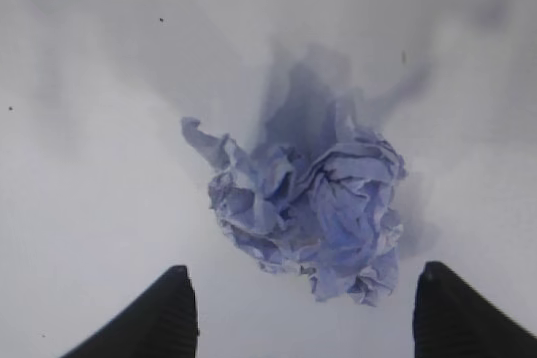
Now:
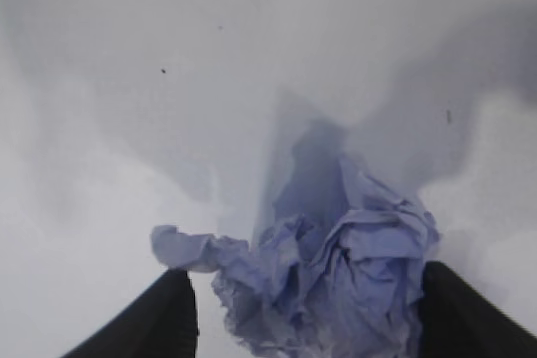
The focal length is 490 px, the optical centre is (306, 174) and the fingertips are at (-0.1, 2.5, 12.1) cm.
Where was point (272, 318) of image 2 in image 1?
[263, 210]
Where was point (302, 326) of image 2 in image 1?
[287, 219]
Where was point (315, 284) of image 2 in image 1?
[298, 197]
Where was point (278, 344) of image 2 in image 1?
[263, 233]
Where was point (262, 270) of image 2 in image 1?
[261, 173]
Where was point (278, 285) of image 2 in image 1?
[274, 184]
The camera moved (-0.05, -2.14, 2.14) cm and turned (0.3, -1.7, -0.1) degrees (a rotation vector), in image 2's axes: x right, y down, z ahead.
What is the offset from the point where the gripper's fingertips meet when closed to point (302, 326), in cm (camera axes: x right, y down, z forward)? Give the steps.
Match in image 1: (287, 219)
Lens distortion: small
Without the rotation = (287, 219) rotated by (-0.3, 1.7, 0.1) degrees = (301, 222)
Disparity in y = 222 - 326 = -104 px
Pixels from centre = 222 - 174 = 48 px
Depth = (focal length * move down - pixels from centre * move ahead) / disparity = (490 * (-2.14) - 48 * 2.14) / (-104) = (-1048.6 - 102.72) / (-104) = -1151.32 / (-104) = 11.1 cm
Right of the camera = (x - centre x) * depth / focal length = (302 - 306) * 11.1 / 490 = -0.1 cm
Down from the camera = (y - centre y) * depth / focal length = (326 - 174) * 11.1 / 490 = 3.4 cm
From the fingertips = (right, down, depth) - fingertips = (-0.1, 3.4, 11.1) - (-0.1, 2.5, 12.1) = (0.0, 0.9, -1.0) cm
Between the fingers? yes
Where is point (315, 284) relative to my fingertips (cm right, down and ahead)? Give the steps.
Match in image 1: (298, 197)
Lens distortion: small
Without the rotation = (298, 197) rotated by (-0.3, 1.7, 0.1) degrees = (312, 200)
Disparity in y = 200 - 284 = -84 px
Pixels from centre = 200 - 174 = 26 px
Depth = (focal length * move down - pixels from centre * move ahead) / disparity = (490 * (-2.14) - 26 * 2.14) / (-84) = (-1048.6 - 55.64) / (-84) = -1104.24 / (-84) = 13.1 cm
Right of the camera = (x - centre x) * depth / focal length = (315 - 306) * 13.1 / 490 = 0.2 cm
Down from the camera = (y - centre y) * depth / focal length = (284 - 174) * 13.1 / 490 = 2.9 cm
From the fingertips = (right, down, depth) - fingertips = (0.2, 2.9, 13.1) - (-0.1, 2.5, 12.1) = (0.3, 0.4, 1.0) cm
Between the fingers? maybe
